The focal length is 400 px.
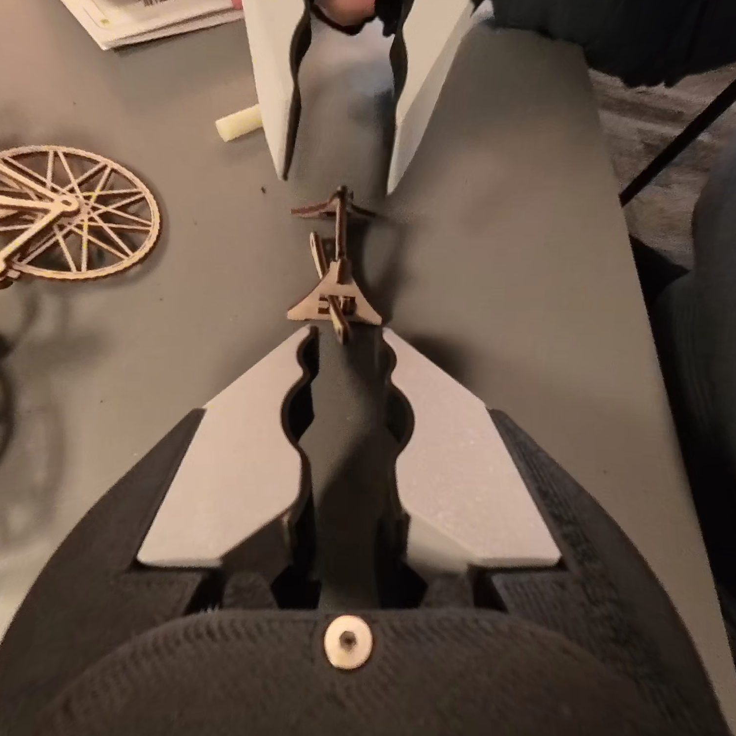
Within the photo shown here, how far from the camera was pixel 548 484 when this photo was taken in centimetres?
7.8

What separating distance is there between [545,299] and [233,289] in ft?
0.48

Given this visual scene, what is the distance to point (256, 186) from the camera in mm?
188

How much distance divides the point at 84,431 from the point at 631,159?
1675 millimetres

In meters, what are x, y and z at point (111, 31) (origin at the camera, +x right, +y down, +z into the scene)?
(-0.129, -0.168, 0.195)

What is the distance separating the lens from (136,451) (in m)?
0.14

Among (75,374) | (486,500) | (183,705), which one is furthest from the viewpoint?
(75,374)

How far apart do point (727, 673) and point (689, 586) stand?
2.9 centimetres

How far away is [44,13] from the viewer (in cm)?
20.2

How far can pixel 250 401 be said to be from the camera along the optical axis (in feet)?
0.32

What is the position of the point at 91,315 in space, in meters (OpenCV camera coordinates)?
(-0.110, -0.021, 0.152)

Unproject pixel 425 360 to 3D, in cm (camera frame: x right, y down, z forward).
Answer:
(1.6, -0.2, 11.4)

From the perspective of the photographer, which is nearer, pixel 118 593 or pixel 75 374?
pixel 118 593

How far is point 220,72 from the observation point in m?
0.21

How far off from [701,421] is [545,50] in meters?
0.24

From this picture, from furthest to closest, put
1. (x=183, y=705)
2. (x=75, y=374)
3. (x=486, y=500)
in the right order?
1. (x=75, y=374)
2. (x=486, y=500)
3. (x=183, y=705)

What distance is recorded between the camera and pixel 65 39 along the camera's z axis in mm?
198

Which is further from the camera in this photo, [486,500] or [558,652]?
[486,500]

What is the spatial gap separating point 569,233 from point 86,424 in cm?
23.7

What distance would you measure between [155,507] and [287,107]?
0.437 ft

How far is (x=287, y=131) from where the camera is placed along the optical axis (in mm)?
140

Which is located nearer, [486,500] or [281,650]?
[281,650]

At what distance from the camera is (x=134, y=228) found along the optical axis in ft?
0.53
